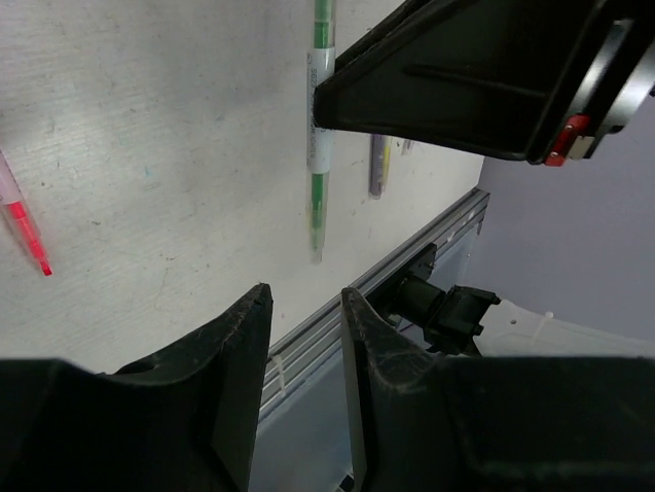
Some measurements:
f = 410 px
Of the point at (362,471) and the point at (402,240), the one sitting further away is the point at (402,240).
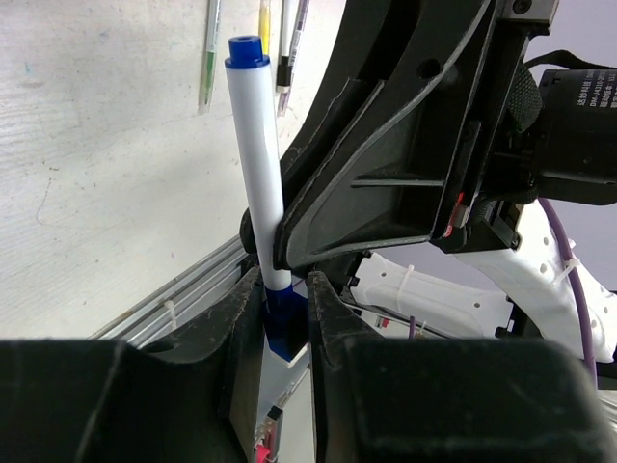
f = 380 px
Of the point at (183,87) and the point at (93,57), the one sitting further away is the point at (183,87).
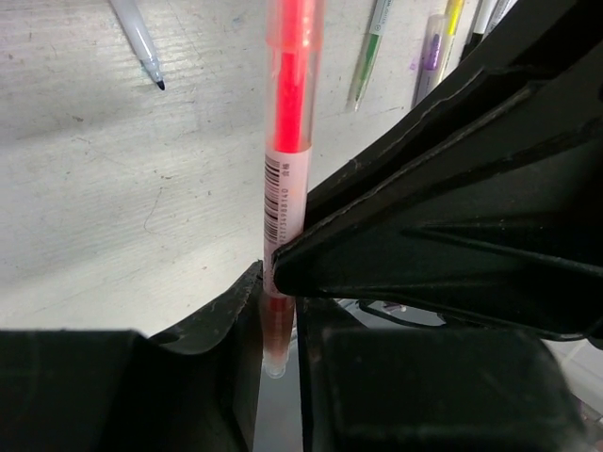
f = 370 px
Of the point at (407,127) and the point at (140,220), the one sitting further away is the point at (140,220).
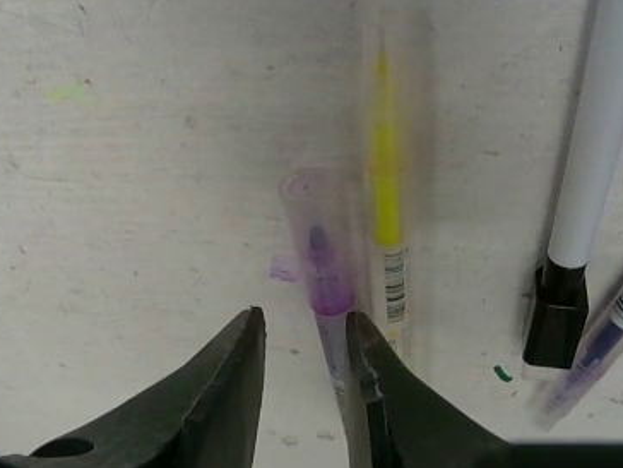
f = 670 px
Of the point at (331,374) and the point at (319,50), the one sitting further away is the point at (331,374).
